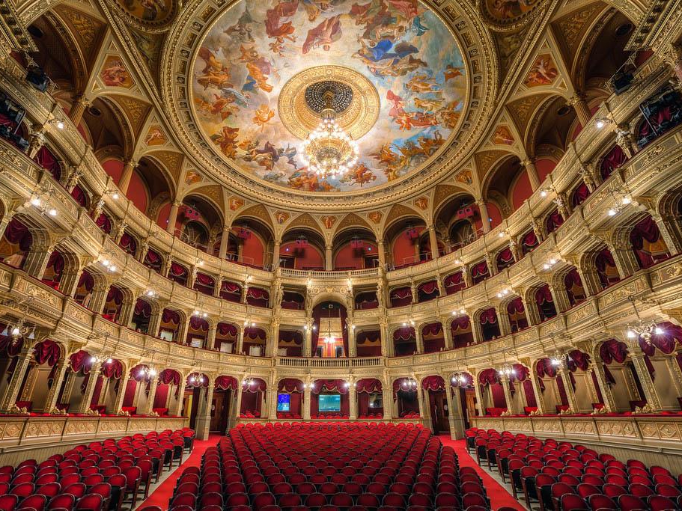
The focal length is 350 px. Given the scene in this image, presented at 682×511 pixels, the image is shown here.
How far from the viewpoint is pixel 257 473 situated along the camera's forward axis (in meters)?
6.17

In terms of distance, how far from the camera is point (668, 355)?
10615mm

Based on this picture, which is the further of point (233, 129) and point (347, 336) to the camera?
point (347, 336)

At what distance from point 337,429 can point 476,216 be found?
53.2ft

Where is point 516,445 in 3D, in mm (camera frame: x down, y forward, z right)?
(5390, 10123, 4965)

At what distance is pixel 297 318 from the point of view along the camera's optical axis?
2392cm

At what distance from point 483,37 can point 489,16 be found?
81 cm

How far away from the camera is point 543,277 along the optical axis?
15.8m

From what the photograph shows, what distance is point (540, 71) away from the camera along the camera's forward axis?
15.6 meters

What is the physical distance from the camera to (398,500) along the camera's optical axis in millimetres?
4957

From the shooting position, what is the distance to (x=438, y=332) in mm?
22633

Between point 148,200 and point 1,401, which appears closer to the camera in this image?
point 1,401

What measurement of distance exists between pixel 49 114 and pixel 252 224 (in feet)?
53.5

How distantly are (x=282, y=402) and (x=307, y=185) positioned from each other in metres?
15.2

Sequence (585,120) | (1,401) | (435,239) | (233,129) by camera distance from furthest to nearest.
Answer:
1. (435,239)
2. (233,129)
3. (585,120)
4. (1,401)

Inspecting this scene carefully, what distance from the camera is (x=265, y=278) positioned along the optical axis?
24527 mm

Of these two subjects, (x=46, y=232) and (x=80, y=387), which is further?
(x=80, y=387)

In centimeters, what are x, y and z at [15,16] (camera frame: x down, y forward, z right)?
(-548, 775, -748)

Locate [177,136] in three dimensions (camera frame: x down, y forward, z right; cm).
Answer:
(-657, 1900, -908)

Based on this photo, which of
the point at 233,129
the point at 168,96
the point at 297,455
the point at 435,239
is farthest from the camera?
the point at 435,239

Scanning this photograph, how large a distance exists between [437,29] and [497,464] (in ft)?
57.0

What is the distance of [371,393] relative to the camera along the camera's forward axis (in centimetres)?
2386

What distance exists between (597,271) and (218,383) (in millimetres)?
19187
